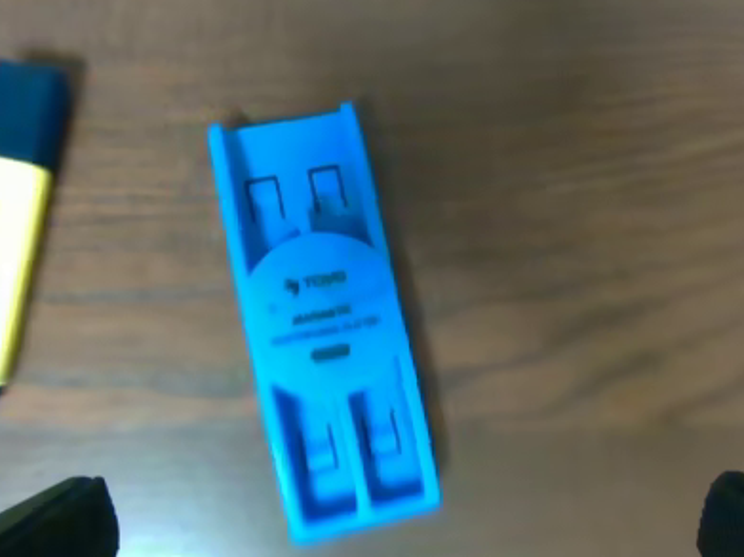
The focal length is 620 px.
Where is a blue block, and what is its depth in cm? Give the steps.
Position in the image: (335, 375)
Opposite edges: (278, 123), (369, 527)
Apparent size = √((369 - 278)² + (527 - 123)²) = 414 px
Real size ≈ 14.1 cm
Distance = focal length × real size / apparent size = 620 × 14.1 / 414 = 21.1 cm
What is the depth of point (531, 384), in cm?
23.5
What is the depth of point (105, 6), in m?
0.22
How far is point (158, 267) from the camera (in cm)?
22.1
